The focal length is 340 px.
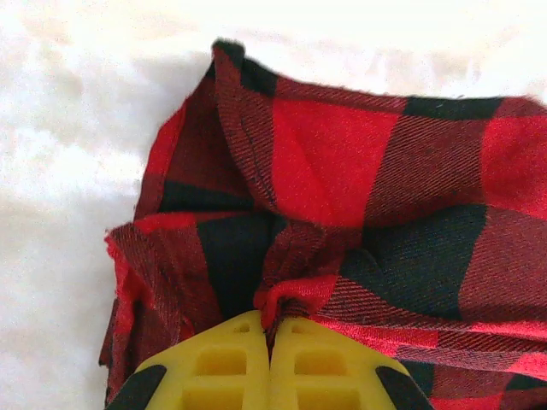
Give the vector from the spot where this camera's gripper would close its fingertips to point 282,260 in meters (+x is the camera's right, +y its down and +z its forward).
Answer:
(0.004, -0.017, 0.017)

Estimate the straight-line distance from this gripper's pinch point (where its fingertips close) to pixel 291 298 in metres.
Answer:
0.011

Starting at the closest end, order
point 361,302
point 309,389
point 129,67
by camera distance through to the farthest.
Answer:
point 309,389 → point 361,302 → point 129,67

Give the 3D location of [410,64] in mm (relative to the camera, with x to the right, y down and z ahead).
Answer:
(59, -59, 138)

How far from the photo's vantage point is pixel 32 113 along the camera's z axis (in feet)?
0.378

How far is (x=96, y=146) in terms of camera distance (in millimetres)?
120

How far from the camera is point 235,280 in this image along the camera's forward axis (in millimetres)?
114

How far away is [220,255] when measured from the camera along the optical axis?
0.114 meters

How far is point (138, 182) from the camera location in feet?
0.408

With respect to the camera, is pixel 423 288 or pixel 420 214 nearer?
pixel 423 288

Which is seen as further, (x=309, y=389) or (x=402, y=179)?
(x=402, y=179)

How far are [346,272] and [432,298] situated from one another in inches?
1.09

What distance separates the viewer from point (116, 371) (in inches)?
4.56

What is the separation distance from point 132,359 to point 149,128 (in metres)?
0.083

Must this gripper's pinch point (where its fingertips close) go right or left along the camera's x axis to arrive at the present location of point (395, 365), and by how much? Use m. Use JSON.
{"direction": "right", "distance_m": 0.024}

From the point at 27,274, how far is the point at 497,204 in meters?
0.169

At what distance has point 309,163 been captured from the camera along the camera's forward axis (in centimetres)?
11.9

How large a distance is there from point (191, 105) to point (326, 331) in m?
0.089

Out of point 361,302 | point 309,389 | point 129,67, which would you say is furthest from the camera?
point 129,67

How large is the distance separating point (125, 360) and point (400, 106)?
139mm

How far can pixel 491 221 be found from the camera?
110 millimetres

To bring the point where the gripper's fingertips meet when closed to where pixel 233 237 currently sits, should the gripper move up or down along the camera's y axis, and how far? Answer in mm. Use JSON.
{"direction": "up", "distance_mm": 24}

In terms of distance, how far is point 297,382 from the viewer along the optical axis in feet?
0.192

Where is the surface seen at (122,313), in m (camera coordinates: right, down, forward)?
(-0.049, 0.036, 0.113)

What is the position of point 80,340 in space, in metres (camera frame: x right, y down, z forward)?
(-0.072, 0.051, 0.127)

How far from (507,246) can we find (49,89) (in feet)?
0.534

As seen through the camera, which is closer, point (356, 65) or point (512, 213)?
point (512, 213)
